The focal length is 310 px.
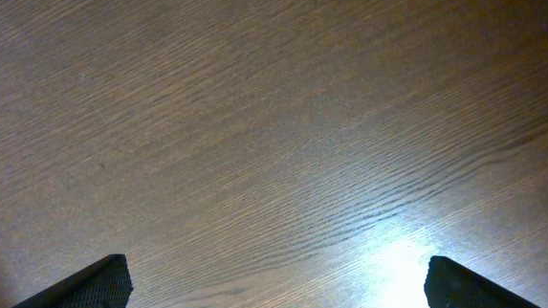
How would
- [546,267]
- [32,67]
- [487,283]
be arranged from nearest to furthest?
[487,283] → [32,67] → [546,267]

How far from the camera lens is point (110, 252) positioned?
275 mm

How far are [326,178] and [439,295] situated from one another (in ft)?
0.62

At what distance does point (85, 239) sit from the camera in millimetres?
272

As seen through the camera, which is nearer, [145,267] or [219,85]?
[219,85]

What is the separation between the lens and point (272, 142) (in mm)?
267

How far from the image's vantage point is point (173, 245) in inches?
10.92

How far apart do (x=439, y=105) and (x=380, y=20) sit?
90 millimetres

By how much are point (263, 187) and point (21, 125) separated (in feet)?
0.68

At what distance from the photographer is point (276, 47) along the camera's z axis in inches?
10.04

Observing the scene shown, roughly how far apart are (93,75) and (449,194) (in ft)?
1.07

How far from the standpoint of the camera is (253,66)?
0.26 meters

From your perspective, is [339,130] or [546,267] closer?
[339,130]

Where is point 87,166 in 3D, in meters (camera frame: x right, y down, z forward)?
(-0.158, 0.011, 0.261)

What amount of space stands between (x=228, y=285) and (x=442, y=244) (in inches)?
8.12

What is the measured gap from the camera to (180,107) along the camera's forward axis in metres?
0.26

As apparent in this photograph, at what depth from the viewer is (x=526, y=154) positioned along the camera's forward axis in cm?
28.3

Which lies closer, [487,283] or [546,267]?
[487,283]

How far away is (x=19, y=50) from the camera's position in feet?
0.80

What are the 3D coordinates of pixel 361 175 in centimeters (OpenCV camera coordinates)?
(7.9, 1.9, 27.7)

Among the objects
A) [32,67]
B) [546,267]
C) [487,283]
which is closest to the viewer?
[487,283]

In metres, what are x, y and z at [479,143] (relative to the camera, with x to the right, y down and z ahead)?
(0.186, -0.010, 0.279)

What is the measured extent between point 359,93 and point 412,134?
0.06 metres
